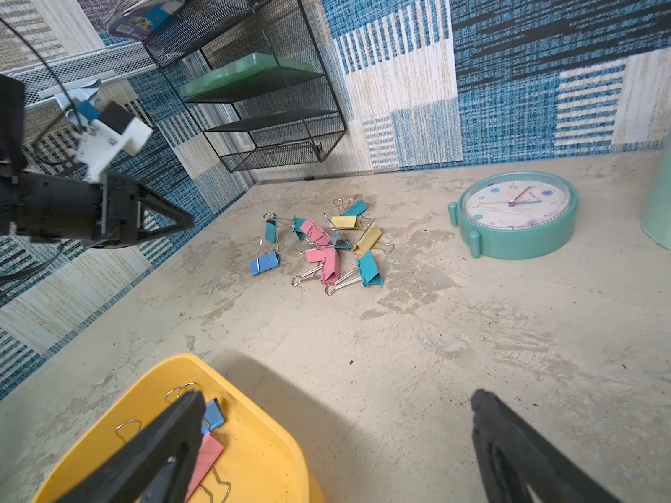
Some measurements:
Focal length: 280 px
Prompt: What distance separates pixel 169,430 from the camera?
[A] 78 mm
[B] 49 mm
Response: A

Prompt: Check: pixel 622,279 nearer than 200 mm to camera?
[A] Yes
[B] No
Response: B

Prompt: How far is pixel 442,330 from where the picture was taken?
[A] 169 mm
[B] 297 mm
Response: B

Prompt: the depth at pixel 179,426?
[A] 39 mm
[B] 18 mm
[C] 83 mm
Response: C

